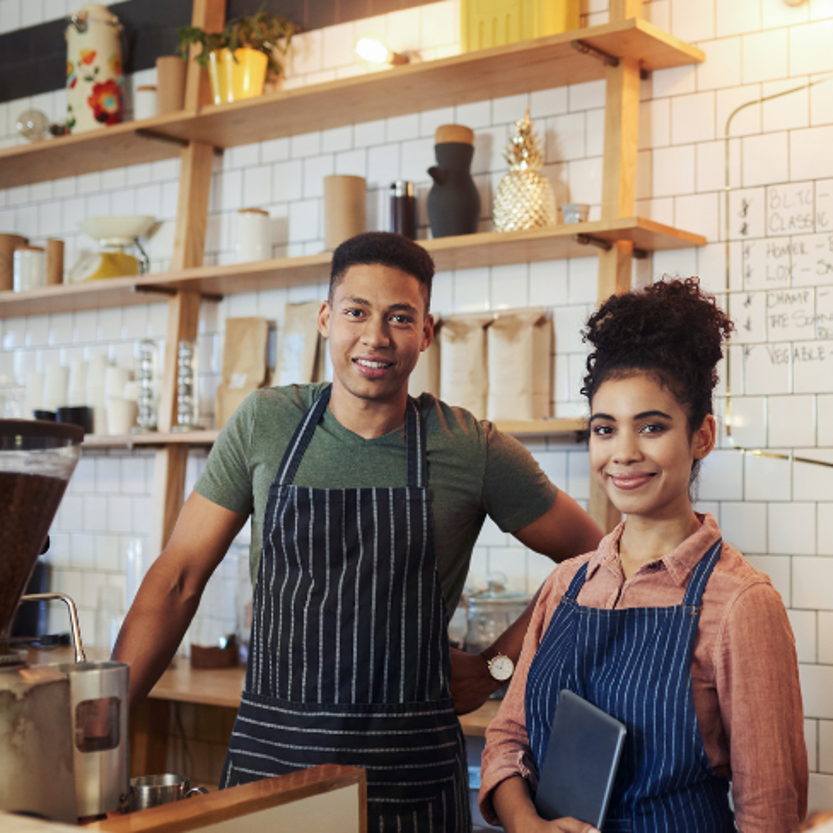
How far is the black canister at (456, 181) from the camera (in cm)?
330.1
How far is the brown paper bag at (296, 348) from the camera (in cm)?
367.8
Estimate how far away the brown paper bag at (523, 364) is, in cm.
326.6
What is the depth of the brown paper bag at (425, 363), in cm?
340.6
